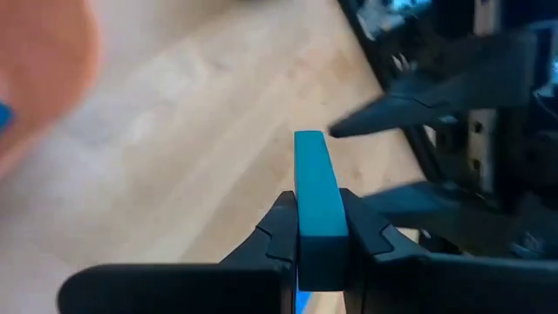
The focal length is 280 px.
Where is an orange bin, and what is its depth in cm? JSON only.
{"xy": [49, 33], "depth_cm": 13.0}
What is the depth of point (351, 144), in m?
0.469
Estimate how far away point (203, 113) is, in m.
0.282
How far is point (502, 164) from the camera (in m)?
0.142
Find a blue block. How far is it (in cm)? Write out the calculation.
Position in the image: (323, 221)
Edges: (298, 211), (344, 210)
Size in the image = sqrt((344 - 298)^2 + (211 - 210)^2) = 46 px
Physical size ≈ 1.4 cm
Distance = focal length * physical size / size in the image = 280 * 1.4 / 46 = 8.5 cm
